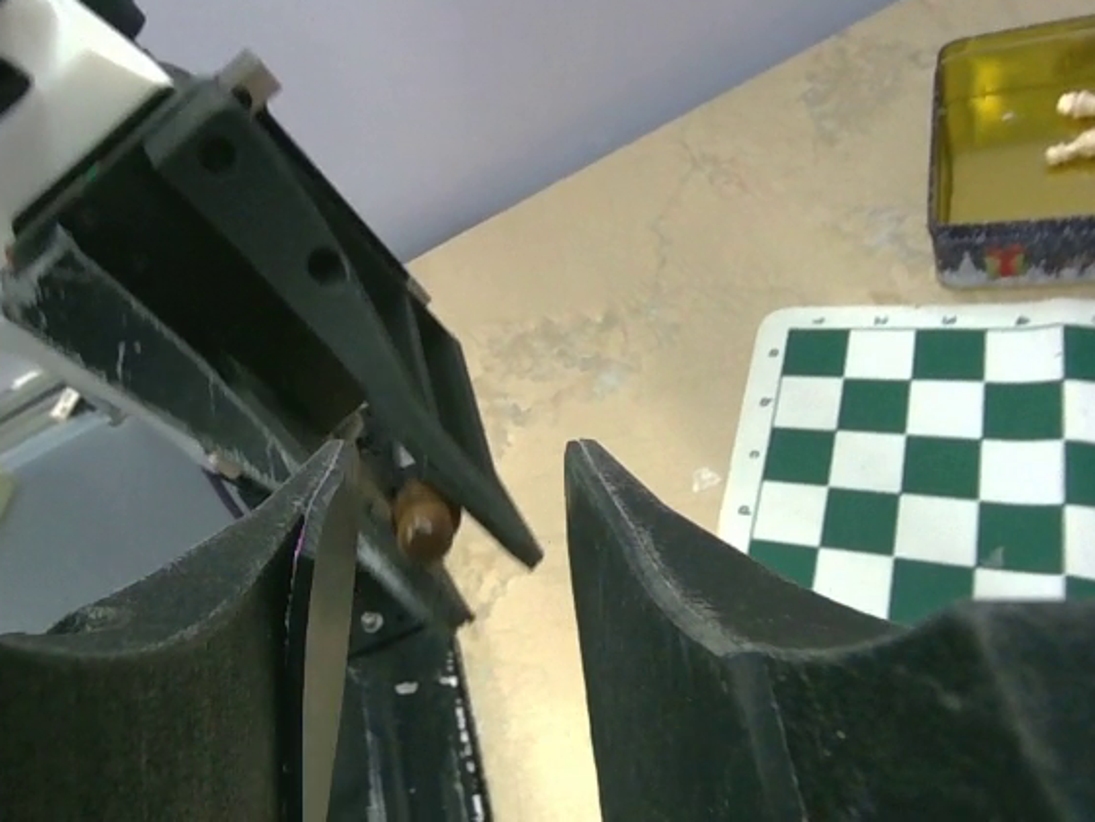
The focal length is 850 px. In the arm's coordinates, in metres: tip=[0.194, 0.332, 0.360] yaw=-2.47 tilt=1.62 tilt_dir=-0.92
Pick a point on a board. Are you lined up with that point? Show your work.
Board: at (998, 450)
Where the gripper would land if lowered straight down: below the picture
Gap right in the picture ≈ 0.147 m
Gap up in the picture ≈ 0.175 m
Picture right, in the arm's axes = (cos(yaw), sin(yaw)) = (cos(-2.47), sin(-2.47)) = (-0.783, -0.622)
Picture up, in the arm's axes = (-sin(yaw), cos(yaw)) = (0.622, -0.783)
Move = gap right × picture right + gap up × picture up = 0.147 × (-0.783, -0.622) + 0.175 × (0.622, -0.783) = (-0.006, -0.228) m
New position = tip + move = (0.194, 0.332) + (-0.006, -0.228) = (0.188, 0.104) m
Length of the move = √((-0.006)² + (-0.228)²) = 0.228 m
Lined up (within 0.02 m)? 0.228 ≥ 0.02, so no
